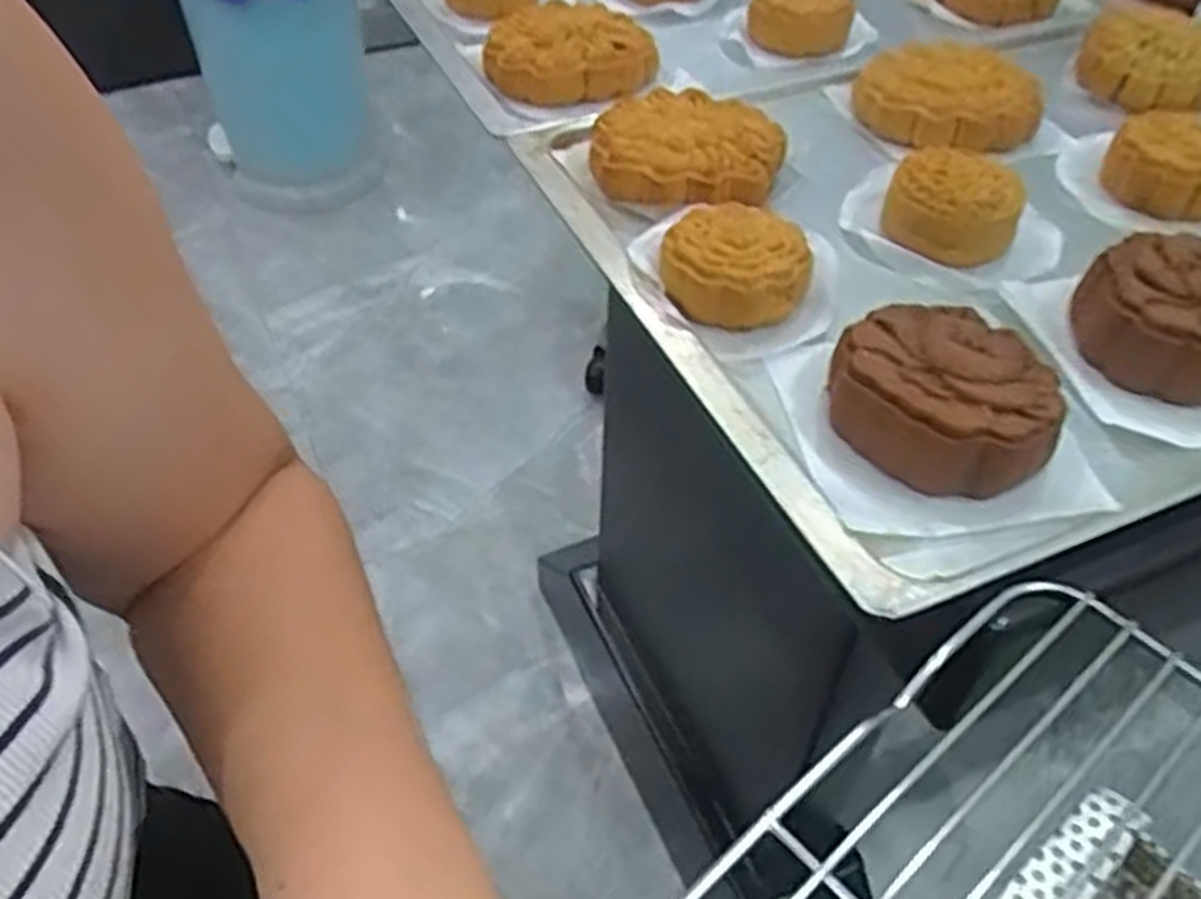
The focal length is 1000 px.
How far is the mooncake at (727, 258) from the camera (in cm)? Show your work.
Edges: (658, 264), (813, 264)
Physical span ~ 6.3 cm
Apparent span = 813 - 658 = 155 px
Distance from the camera = focal length * physical span / apparent span = 1000 * 6.3 / 155 = 40.6 cm
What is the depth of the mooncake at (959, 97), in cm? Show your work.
Edges: (852, 87), (1043, 103)
Physical span ~ 9.7 cm
Apparent span = sqrt((1043 - 852)**2 + (103 - 87)**2) = 192 px
Distance from the camera = focal length * physical span / apparent span = 1000 * 9.7 / 192 = 50.5 cm
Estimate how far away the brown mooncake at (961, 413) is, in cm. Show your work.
Edges: (828, 401), (1066, 402)
Physical span ~ 8.4 cm
Apparent span = sqrt((1066 - 828)**2 + (402 - 401)**2) = 238 px
Distance from the camera = focal length * physical span / apparent span = 1000 * 8.4 / 238 = 35.3 cm
